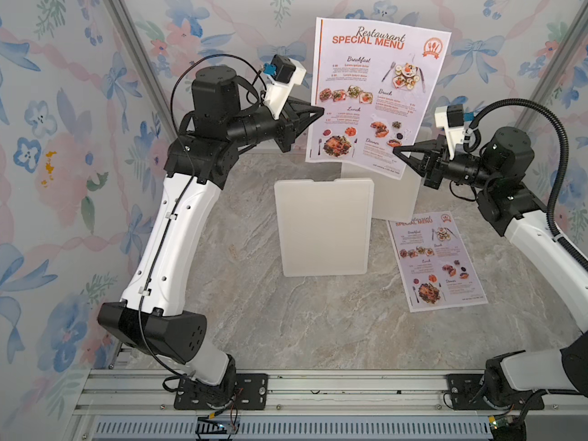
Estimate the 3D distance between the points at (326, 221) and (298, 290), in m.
0.225
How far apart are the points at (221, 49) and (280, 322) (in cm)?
76.6
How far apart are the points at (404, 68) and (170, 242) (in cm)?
44.3
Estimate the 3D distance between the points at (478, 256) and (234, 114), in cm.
80.4
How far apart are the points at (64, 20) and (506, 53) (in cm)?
109.6
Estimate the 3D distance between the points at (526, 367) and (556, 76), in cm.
81.7
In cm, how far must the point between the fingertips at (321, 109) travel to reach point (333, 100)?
2.7
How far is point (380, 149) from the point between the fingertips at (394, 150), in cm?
2.9
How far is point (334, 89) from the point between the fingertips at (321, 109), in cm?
4.5
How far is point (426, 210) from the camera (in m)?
1.081
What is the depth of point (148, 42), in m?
0.943
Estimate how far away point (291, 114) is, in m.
0.543
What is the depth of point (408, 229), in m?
1.031
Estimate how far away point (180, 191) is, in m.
0.452
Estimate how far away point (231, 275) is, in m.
0.942
